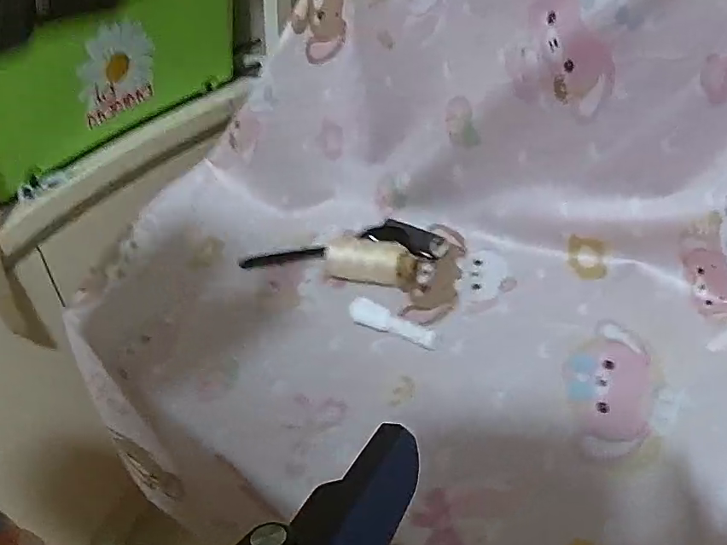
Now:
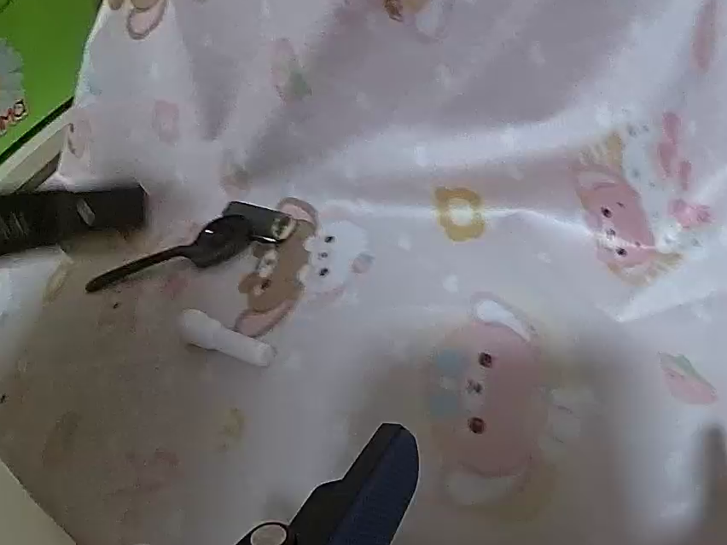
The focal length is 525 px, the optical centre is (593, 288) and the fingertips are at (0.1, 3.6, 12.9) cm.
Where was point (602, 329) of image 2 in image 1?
[694, 354]
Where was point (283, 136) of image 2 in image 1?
[447, 173]
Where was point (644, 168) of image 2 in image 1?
out of view
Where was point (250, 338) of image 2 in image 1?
[420, 326]
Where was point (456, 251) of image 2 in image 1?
[583, 285]
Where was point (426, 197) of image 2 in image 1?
[561, 242]
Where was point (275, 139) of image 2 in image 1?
[438, 174]
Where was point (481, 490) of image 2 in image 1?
[606, 449]
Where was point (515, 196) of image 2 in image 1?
[632, 250]
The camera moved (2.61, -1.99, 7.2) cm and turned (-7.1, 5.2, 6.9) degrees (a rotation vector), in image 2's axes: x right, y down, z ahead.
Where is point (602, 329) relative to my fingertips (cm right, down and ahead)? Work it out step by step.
Same point in image 1: (694, 354)
Lens distortion: small
With the camera's turn undone = (694, 354) rotated by (7.1, -5.2, -6.9) degrees = (648, 279)
Disparity in y = 279 - 329 = -50 px
Pixels from centre = 279 - 288 = -9 px
Depth = (focal length · move down - pixels from centre · move ahead) / disparity = (525 · (-1.99) - (-9) · 7.2) / (-50) = (-1044.75 - (-64.8)) / (-50) = -979.95 / (-50) = 19.6 cm
Right of the camera = (x - centre x) · depth / focal length = (602 - 593) · 19.6 / 525 = 0.3 cm
Down from the camera = (y - centre y) · depth / focal length = (329 - 288) · 19.6 / 525 = 1.5 cm
From the fingertips = (right, down, depth) - fingertips = (0.3, 1.5, 19.6) - (0.1, 3.6, 12.9) = (0.2, -2.1, 6.7) cm
Between the fingers? no
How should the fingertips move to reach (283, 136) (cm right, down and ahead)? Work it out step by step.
Same point in image 1: (447, 173)
Lens distortion: too large to triangulate
Estimated depth ≈ 22.5 cm
Right of the camera ≈ -15.7 cm
Down from the camera ≈ -7.7 cm
From the fingertips = (right, down, depth) - fingertips = (-15.7, -7.7, 22.5) - (0.1, 3.6, 12.9) = (-15.8, -11.3, 9.6) cm
Between the fingers? no
